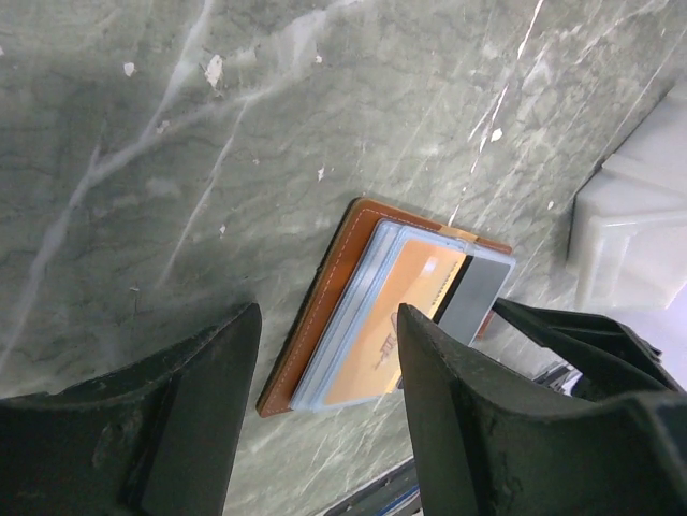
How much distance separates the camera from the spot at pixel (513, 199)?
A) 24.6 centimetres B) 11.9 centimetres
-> A)
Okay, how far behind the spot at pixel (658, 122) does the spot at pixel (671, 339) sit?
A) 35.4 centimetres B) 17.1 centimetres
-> A)
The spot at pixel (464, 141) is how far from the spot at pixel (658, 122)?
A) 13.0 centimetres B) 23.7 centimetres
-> B)
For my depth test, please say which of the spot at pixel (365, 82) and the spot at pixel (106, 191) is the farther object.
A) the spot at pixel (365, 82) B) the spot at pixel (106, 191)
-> A)
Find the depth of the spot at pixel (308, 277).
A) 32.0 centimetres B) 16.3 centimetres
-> B)
